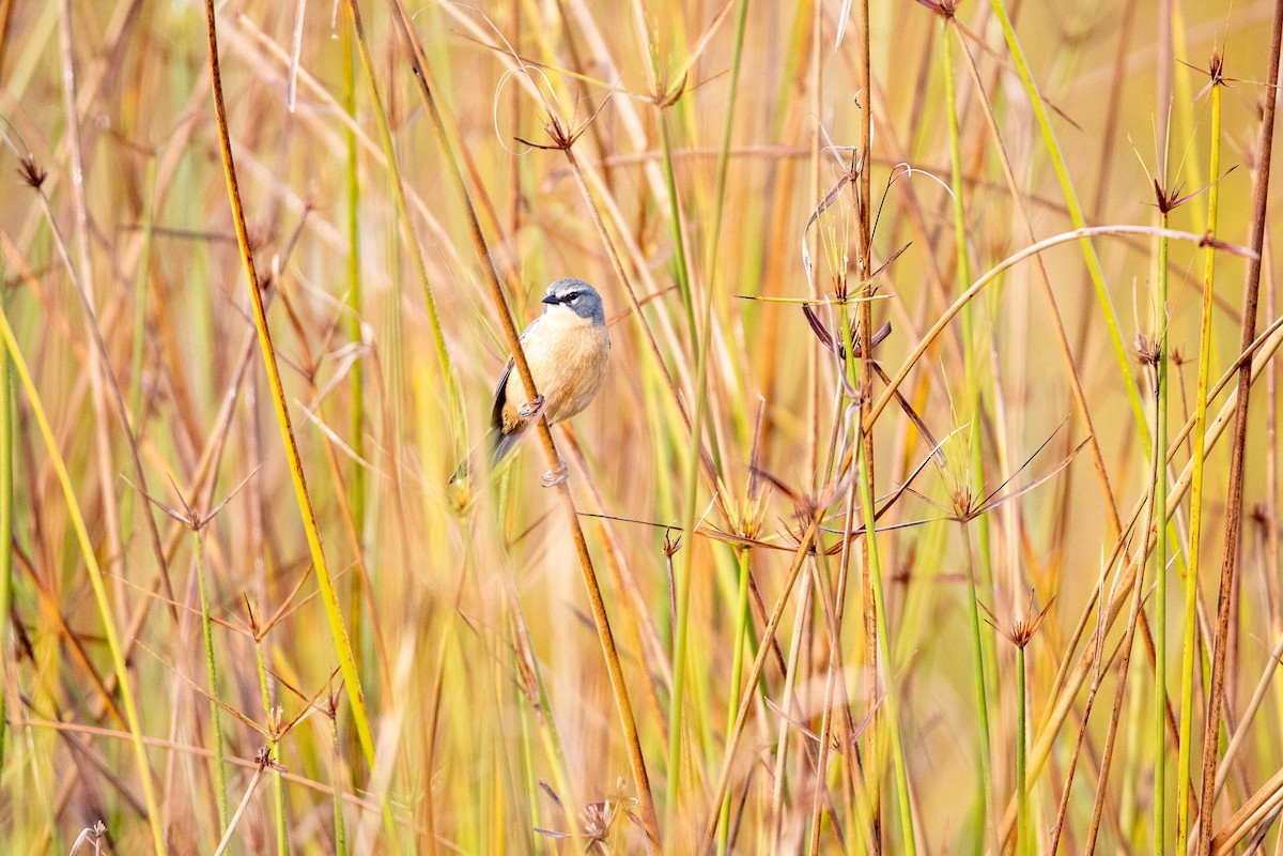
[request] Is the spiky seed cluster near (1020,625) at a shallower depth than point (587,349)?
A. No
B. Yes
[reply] B. Yes
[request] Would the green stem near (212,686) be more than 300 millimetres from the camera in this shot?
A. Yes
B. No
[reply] A. Yes
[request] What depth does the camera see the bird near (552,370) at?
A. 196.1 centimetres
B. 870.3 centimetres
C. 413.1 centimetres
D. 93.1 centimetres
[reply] D. 93.1 centimetres
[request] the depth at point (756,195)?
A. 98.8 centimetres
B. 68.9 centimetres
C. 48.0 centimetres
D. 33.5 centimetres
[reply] A. 98.8 centimetres
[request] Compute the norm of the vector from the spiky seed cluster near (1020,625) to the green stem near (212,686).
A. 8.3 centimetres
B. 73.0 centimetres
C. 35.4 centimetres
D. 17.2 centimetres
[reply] C. 35.4 centimetres
